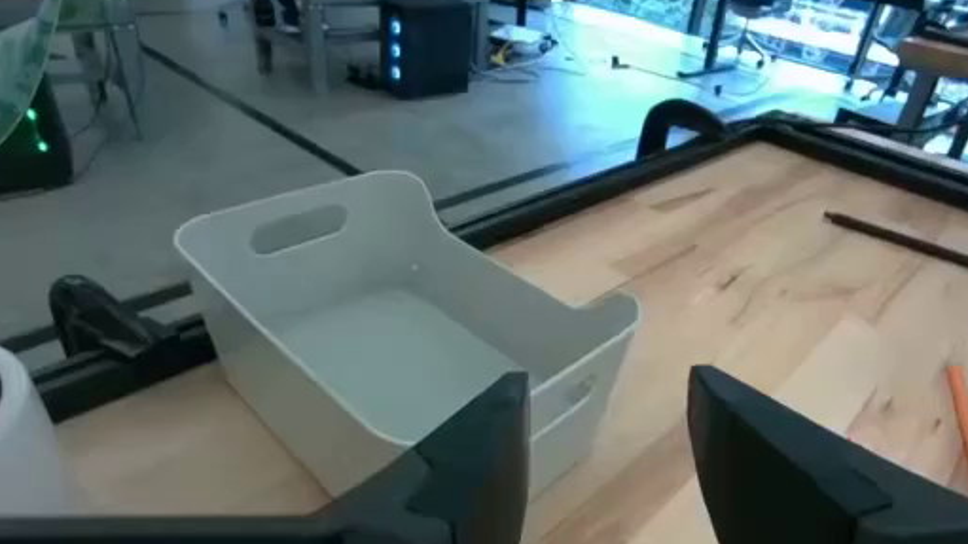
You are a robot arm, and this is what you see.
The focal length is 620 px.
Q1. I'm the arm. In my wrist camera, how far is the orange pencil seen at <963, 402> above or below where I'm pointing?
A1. Down by 5.4 inches.

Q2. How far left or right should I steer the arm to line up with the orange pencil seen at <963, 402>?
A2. Right by 9.6 inches.

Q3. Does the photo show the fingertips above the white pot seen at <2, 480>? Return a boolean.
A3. True.

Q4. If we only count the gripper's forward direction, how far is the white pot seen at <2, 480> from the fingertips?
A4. 2.2 inches.

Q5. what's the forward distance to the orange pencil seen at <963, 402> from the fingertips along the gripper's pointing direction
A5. 9.1 inches.

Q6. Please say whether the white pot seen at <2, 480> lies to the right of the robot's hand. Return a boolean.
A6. False

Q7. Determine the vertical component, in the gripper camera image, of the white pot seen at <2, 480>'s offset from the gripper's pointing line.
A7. Down by 2.5 inches.

